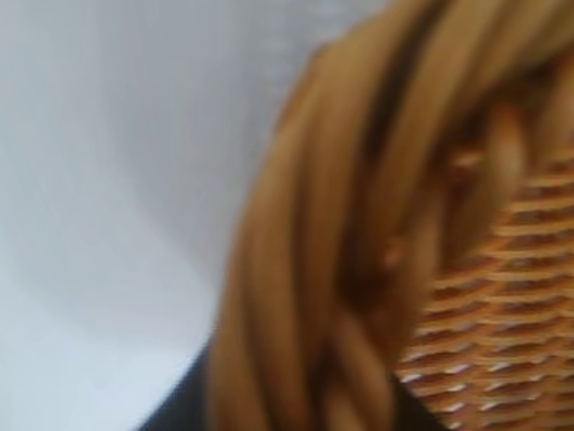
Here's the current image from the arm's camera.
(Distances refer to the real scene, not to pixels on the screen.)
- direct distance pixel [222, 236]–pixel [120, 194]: 28 millimeters
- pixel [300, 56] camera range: 189 millimeters
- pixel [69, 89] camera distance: 180 millimeters
